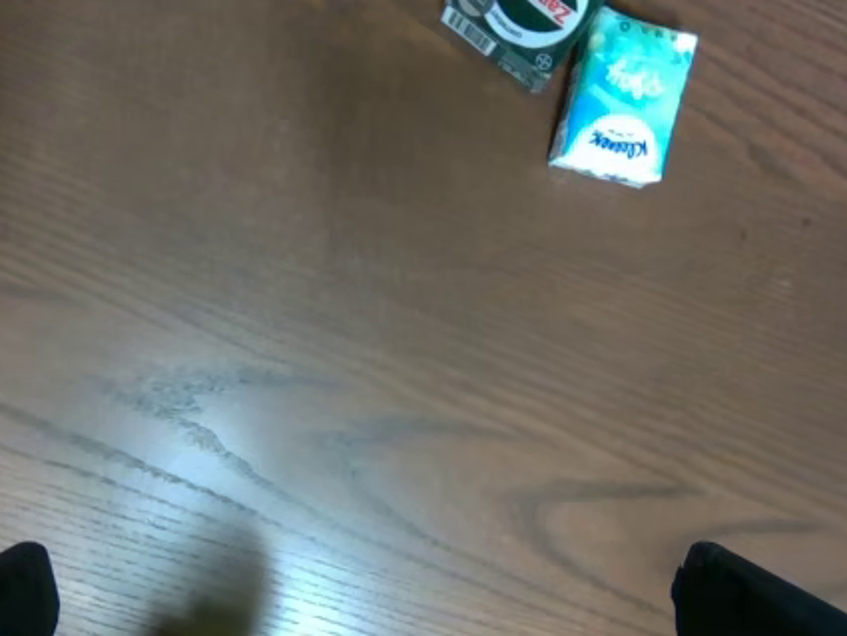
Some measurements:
To point right at the teal packet seen at [636, 54], I need to shift 13.6 centimetres right and 6.5 centimetres up.
The teal packet seen at [636, 54] lies ahead of the gripper tips, along the gripper axis, by 27.4 centimetres.
